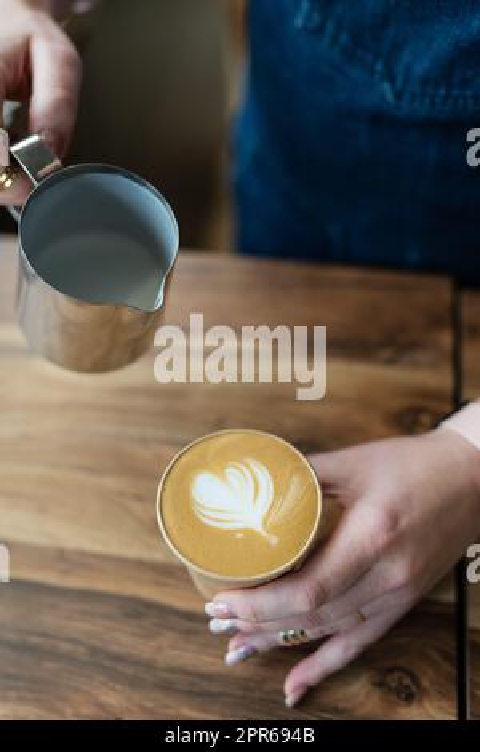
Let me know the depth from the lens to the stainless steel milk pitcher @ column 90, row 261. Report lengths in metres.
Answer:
Close to 0.69 metres.
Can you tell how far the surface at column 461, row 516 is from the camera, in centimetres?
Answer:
The depth is 70 centimetres.
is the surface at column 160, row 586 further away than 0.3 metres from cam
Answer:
Yes.
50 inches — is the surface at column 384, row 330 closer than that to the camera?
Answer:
Yes.
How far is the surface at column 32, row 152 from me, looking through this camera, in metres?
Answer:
The depth is 0.65 metres.
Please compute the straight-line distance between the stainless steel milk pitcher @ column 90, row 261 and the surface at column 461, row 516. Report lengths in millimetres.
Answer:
About 234 millimetres apart.
